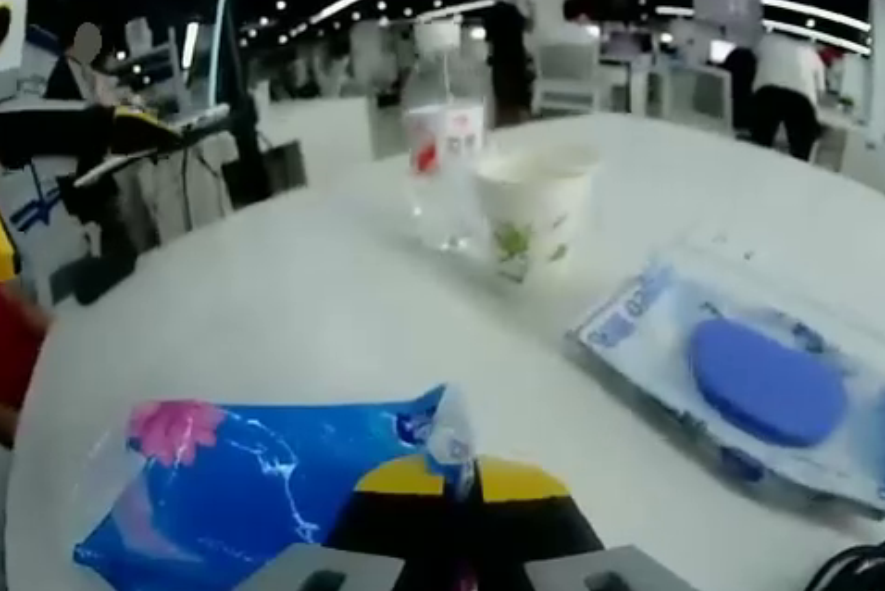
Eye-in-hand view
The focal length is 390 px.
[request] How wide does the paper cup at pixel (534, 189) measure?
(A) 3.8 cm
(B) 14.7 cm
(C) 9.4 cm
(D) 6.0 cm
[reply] D
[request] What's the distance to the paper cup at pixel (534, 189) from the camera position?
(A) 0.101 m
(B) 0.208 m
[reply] B
